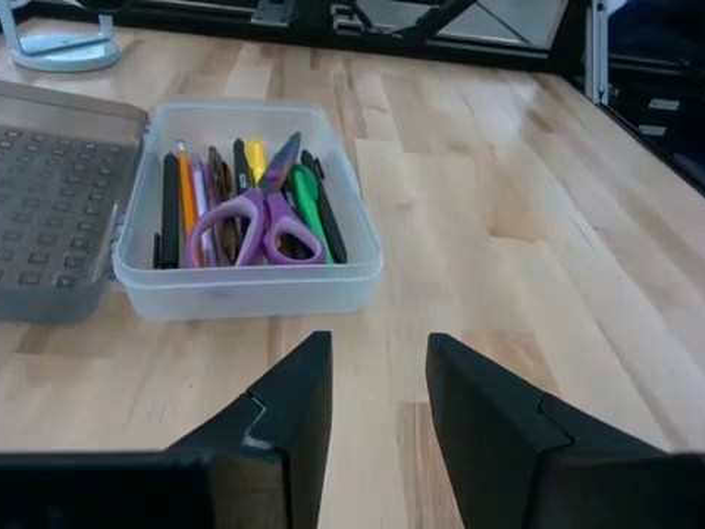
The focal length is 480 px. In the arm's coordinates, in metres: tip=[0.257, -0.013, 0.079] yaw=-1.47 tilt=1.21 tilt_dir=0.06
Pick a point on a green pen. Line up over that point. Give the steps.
Green pen: at (306, 182)
Where the gripper would land: below the picture
Offset right in the picture ≈ -0.023 m
Offset up in the picture ≈ 0.217 m
Picture right, in the arm's axes = (cos(yaw), sin(yaw)) = (cos(-1.47), sin(-1.47)) = (0.101, -0.995)
Picture up, in the arm's axes = (-sin(yaw), cos(yaw)) = (0.995, 0.101)
Move = offset right × picture right + offset up × picture up = -0.023 × (0.101, -0.995) + 0.217 × (0.995, 0.101) = (0.214, 0.045) m
Target = tip + move = (0.257, -0.013) + (0.214, 0.045) = (0.471, 0.032) m
Length of the move = √(0.214² + 0.045²) = 0.219 m
Lined up to begin with (within 0.02 m)? 0.219 ≥ 0.02, so no
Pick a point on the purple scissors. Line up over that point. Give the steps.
Purple scissors: at (260, 204)
Where the gripper would land: below the picture
Offset right in the picture ≈ -0.049 m
Offset up in the picture ≈ 0.176 m
Picture right, in the arm's axes = (cos(yaw), sin(yaw)) = (cos(-1.47), sin(-1.47)) = (0.101, -0.995)
Picture up, in the arm's axes = (-sin(yaw), cos(yaw)) = (0.995, 0.101)
Move = offset right × picture right + offset up × picture up = -0.049 × (0.101, -0.995) + 0.176 × (0.995, 0.101) = (0.170, 0.067) m
Target = tip + move = (0.257, -0.013) + (0.170, 0.067) = (0.427, 0.054) m
Length of the move = √(0.170² + 0.067²) = 0.183 m
Lined up to begin with (within 0.02 m)? 0.183 ≥ 0.02, so no
